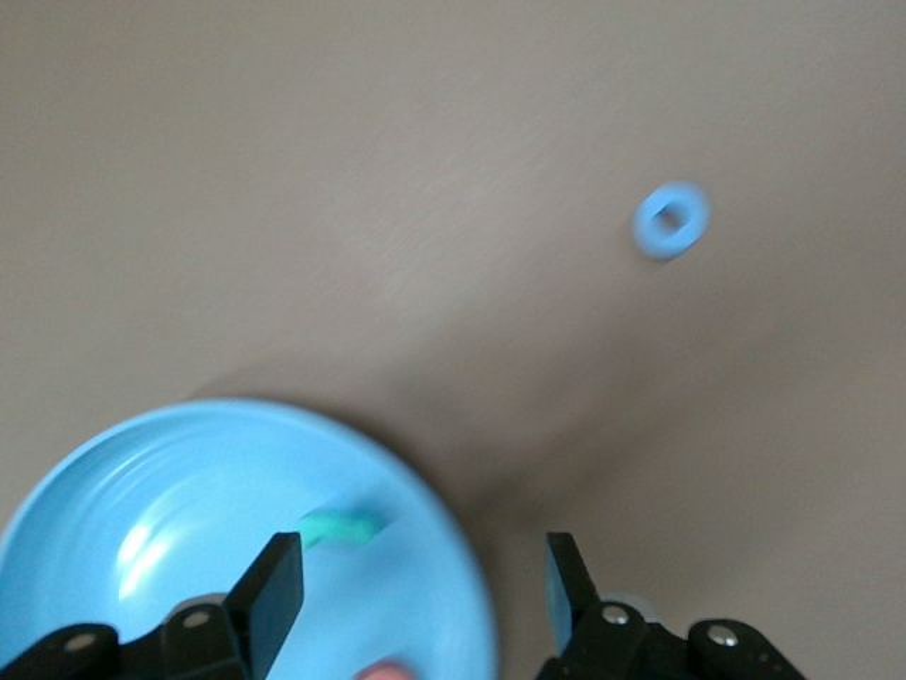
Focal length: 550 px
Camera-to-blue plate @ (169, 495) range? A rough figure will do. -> roughly 224 millimeters
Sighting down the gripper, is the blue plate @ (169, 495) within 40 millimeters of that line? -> no
